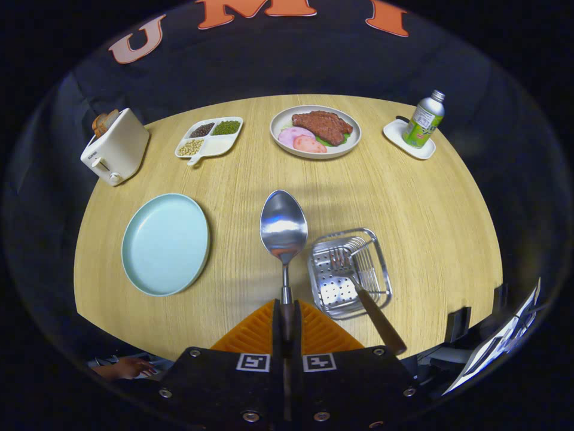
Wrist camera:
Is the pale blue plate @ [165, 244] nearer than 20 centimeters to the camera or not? no
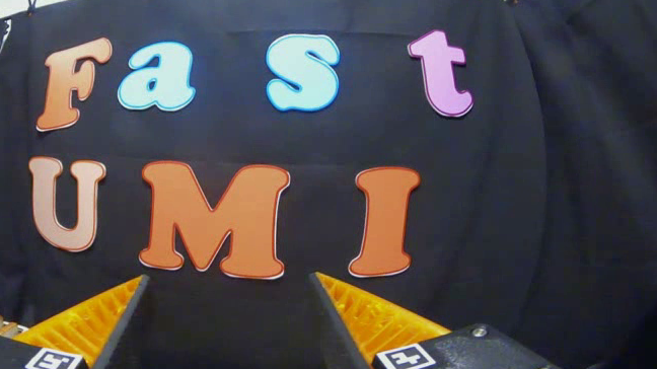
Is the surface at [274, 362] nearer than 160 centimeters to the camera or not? yes
